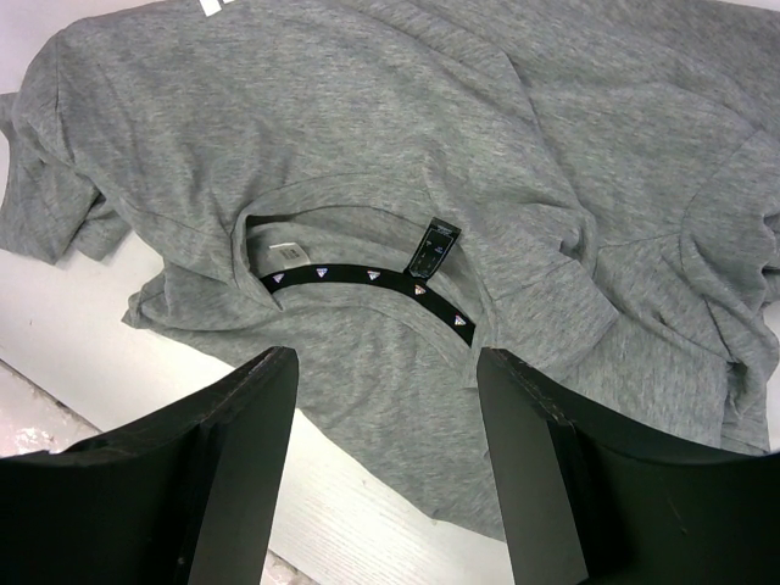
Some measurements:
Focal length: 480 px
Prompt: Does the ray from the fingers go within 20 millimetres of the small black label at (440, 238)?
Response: No.

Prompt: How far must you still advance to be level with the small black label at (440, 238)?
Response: 107 millimetres.

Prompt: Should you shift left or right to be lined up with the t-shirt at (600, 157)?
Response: Right.

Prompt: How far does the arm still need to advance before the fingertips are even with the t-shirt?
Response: 146 millimetres.

